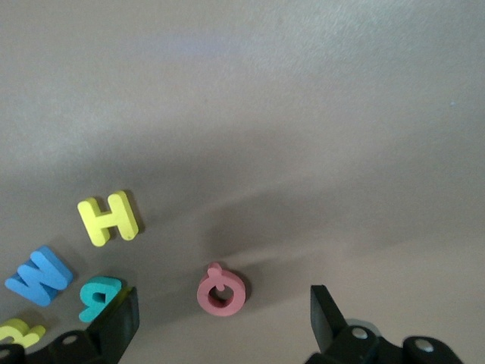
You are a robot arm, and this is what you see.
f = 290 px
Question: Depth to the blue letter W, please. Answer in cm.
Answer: 19.7 cm

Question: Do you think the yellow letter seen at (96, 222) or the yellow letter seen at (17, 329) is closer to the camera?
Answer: the yellow letter seen at (96, 222)

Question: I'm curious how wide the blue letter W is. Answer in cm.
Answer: 3.7 cm

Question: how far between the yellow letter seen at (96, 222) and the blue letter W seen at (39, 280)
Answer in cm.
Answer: 6.4 cm

